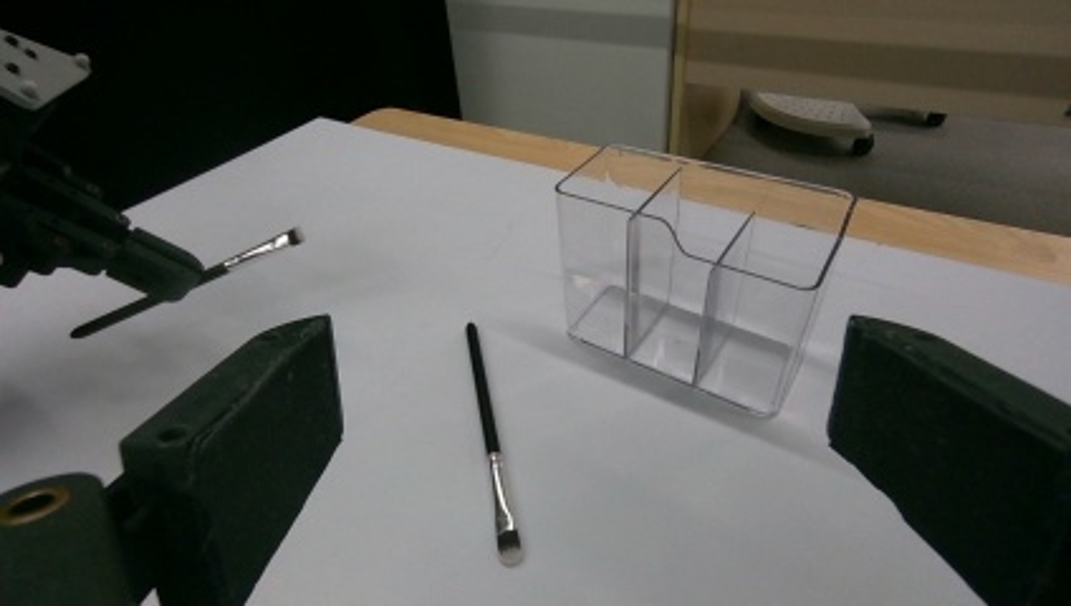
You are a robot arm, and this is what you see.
How much is the width of the organizer?
approximately 12.5 cm
